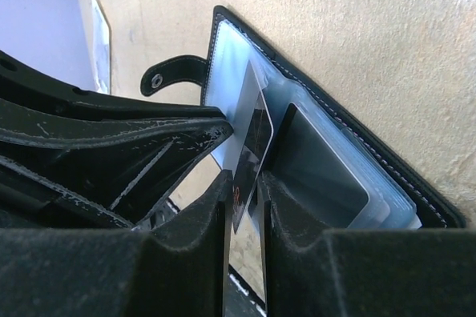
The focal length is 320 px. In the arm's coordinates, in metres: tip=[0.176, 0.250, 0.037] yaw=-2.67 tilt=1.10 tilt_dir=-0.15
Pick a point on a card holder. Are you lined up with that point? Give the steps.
Card holder: at (437, 212)
Spot straight below the gripper: (279, 166)
Error right in the image ≈ 0.076 m
Error up in the image ≈ 0.012 m, after correcting for the viewing angle (in raw pixels, the point is below the landing spot)
Image right, in the arm's axes = (cos(yaw), sin(yaw)) = (cos(-2.67), sin(-2.67)) = (-0.891, -0.454)
Image up, in the arm's axes = (-sin(yaw), cos(yaw)) = (0.454, -0.891)
Move = error right * image right + error up * image up = 0.076 * (-0.891, -0.454) + 0.012 * (0.454, -0.891) = (-0.062, -0.045) m
New position = tip + move = (0.176, 0.250) + (-0.062, -0.045) = (0.114, 0.205) m
Length of the move = sqrt((-0.062)^2 + (-0.045)^2) = 0.077 m
Lined up (within 0.02 m)? 0.077 >= 0.02, so no
